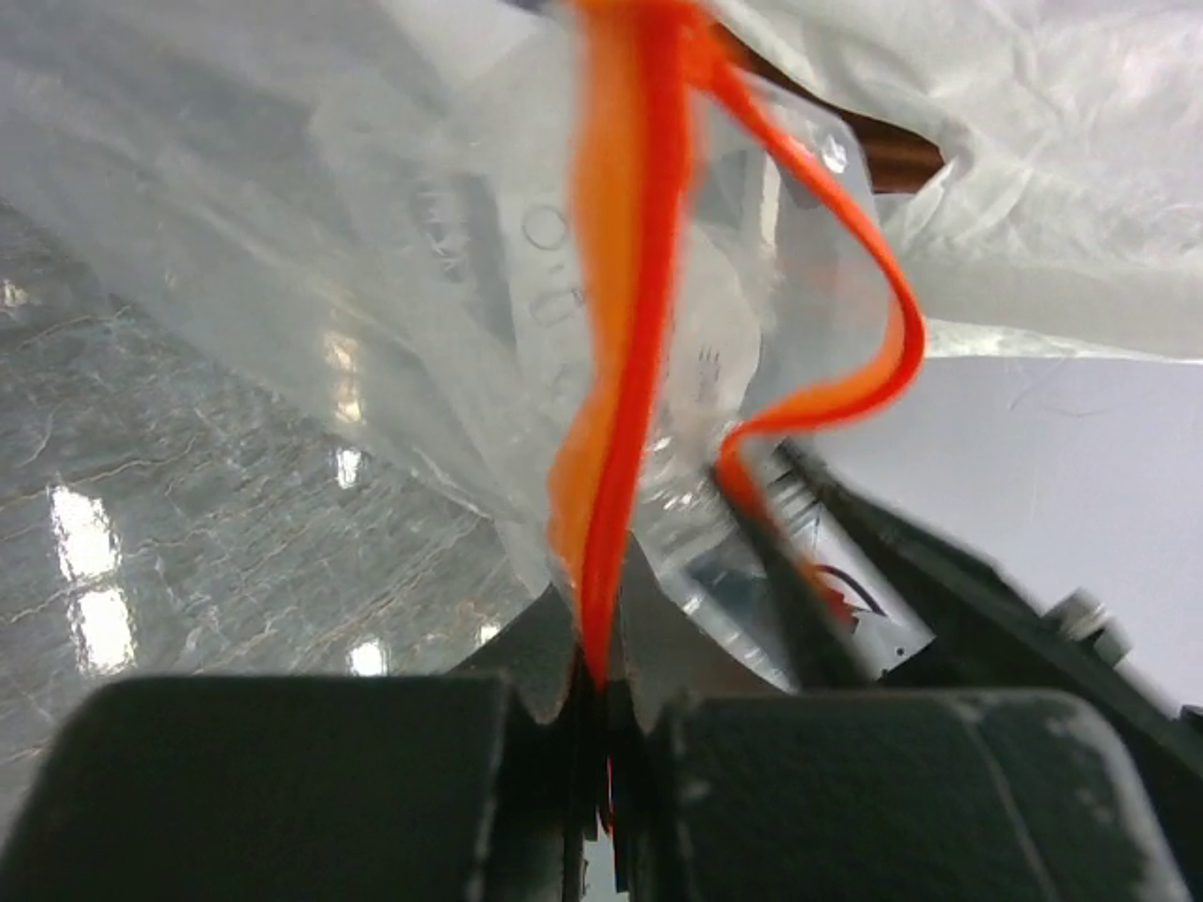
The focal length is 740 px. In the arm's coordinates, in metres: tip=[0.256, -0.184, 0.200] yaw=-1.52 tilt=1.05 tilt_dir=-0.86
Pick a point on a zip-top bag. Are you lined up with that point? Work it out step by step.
Zip-top bag: pixel (378, 282)
Going straight down, the gripper lands at: (166, 407)
Offset right in the image ≈ 0.091 m
Offset up in the image ≈ 0.035 m
Image right, in the arm's axes = (cos(yaw), sin(yaw)) = (cos(-1.52), sin(-1.52)) = (0.051, -0.999)
Image up, in the arm's axes = (-sin(yaw), cos(yaw)) = (0.999, 0.051)
Move = offset right * image right + offset up * image up = 0.091 * (0.051, -0.999) + 0.035 * (0.999, 0.051) = (0.040, -0.089) m
Goal = tip + move = (0.256, -0.184) + (0.040, -0.089) = (0.296, -0.273) m
Length of the move = sqrt(0.040^2 + (-0.089)^2) = 0.098 m
Lined up (within 0.02 m)? 0.098 >= 0.02, so no
